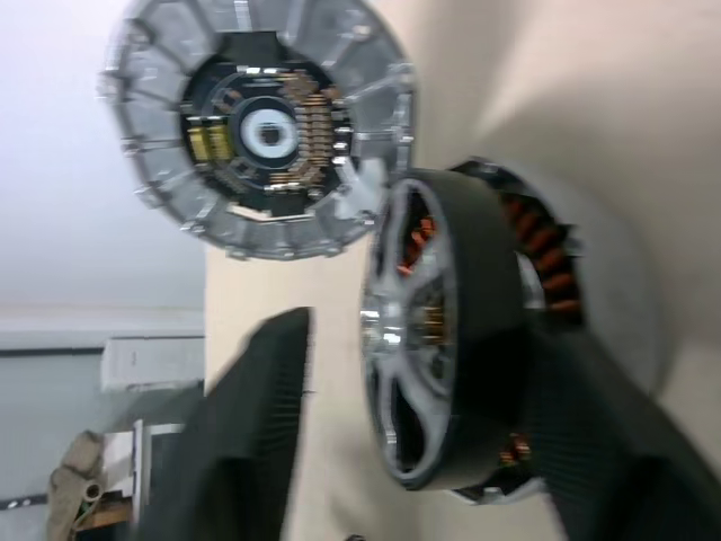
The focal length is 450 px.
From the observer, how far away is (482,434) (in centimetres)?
8.7

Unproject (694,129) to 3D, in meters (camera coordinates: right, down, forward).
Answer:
(0.075, -0.032, 0.098)

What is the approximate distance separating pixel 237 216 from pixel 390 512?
0.145 metres

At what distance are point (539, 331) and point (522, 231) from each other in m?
0.034

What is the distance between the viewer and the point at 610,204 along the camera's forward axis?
0.115 metres

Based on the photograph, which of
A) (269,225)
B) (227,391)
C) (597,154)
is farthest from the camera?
(269,225)

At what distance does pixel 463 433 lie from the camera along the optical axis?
3.38 inches

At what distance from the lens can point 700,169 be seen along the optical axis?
9.6 centimetres

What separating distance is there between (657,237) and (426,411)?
6.9cm

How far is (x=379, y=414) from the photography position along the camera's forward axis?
14.2 centimetres

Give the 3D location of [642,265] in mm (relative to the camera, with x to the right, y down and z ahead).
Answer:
(66, -2, 102)

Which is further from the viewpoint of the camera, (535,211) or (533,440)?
(535,211)

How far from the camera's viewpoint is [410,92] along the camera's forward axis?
5.03 inches

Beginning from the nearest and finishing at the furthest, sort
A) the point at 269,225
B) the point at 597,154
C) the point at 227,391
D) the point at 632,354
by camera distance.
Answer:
the point at 227,391 → the point at 632,354 → the point at 597,154 → the point at 269,225

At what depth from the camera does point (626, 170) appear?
0.111 m

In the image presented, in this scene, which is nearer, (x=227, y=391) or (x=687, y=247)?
(x=227, y=391)

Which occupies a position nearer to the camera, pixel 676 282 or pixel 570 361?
pixel 570 361

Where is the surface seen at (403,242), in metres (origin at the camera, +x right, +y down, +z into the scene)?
(0.013, -0.008, 0.126)

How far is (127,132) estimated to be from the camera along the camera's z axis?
133mm

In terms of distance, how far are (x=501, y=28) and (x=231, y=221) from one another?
0.114 metres

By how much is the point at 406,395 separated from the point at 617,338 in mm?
59

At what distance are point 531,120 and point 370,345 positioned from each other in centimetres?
8.8

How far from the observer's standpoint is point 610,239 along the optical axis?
0.099m
